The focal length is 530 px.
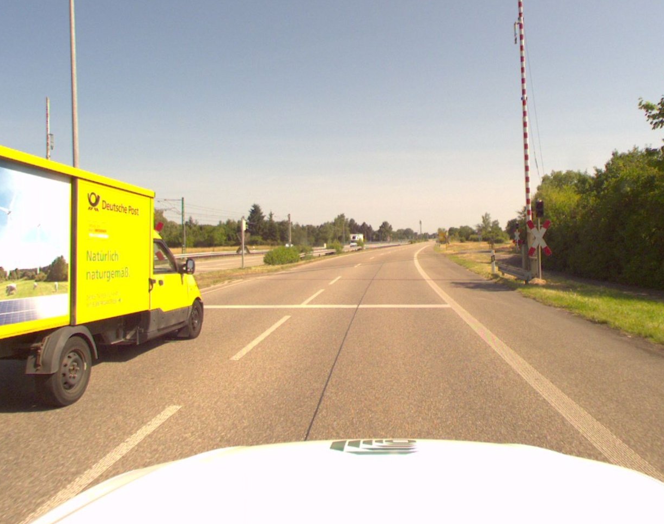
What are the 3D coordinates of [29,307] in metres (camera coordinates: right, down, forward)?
(-2.49, 0.37, 4.59)

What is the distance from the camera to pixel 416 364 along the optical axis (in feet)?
21.6

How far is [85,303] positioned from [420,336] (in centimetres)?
491

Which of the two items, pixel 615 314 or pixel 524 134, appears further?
pixel 524 134

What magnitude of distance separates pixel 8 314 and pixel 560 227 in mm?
28348

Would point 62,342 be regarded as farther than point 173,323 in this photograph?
No

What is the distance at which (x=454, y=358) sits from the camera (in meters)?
6.71

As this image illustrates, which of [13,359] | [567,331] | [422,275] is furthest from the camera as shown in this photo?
[422,275]

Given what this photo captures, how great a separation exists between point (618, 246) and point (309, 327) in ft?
55.8

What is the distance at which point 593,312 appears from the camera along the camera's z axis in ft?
33.4

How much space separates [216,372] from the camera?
6.40 meters

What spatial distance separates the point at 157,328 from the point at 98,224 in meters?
2.10

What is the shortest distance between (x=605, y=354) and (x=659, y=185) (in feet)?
45.5

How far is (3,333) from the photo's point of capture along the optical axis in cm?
429

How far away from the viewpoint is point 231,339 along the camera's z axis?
8.48 m

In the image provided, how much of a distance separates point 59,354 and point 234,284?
1396 cm

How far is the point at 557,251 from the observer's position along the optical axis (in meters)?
27.6

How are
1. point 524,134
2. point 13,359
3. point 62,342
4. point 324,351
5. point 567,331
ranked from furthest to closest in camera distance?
point 524,134, point 567,331, point 324,351, point 62,342, point 13,359

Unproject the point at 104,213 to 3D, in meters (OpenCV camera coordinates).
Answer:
(-2.36, -0.51, 5.70)

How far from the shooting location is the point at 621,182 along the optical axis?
20.5 meters

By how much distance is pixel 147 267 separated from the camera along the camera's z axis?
7088mm

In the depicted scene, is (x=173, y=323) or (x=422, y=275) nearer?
(x=173, y=323)

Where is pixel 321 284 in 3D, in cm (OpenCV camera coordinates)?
(-29, 78, 1858)
